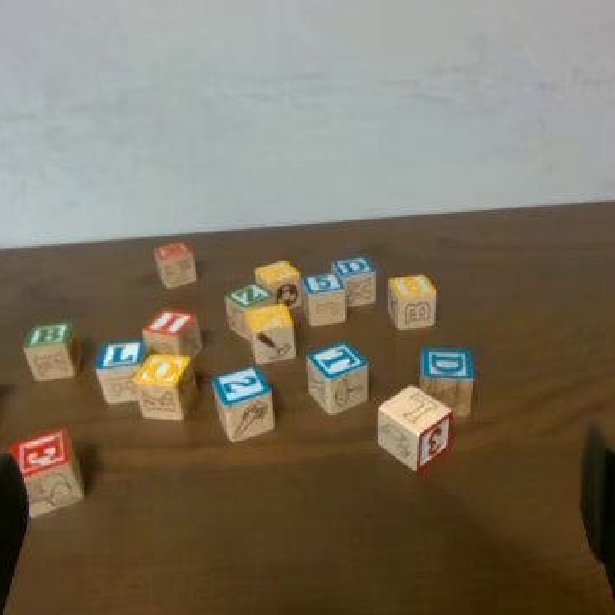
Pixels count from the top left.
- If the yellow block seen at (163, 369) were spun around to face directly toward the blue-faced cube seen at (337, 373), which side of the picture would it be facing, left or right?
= right
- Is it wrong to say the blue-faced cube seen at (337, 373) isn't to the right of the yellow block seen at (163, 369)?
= yes
